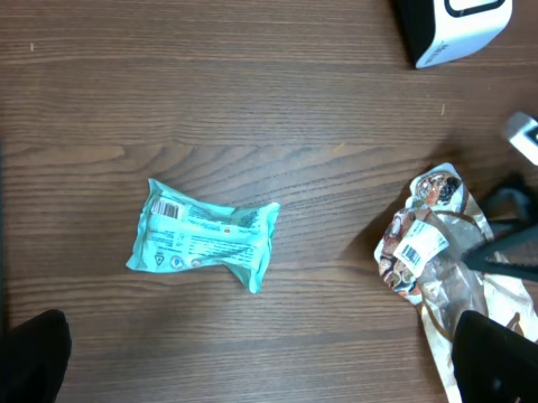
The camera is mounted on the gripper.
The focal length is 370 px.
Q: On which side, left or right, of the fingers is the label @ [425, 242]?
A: right
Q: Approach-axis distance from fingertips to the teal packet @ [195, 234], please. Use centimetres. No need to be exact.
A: approx. 21 cm
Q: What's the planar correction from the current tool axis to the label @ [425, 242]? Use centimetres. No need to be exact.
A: 16 cm right; 12 cm down
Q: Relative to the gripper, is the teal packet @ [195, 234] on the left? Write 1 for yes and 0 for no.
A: 1
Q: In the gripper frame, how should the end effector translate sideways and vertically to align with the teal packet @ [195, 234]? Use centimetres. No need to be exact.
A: 5 cm left; 10 cm down
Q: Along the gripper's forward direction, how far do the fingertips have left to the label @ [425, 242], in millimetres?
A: approx. 226 mm
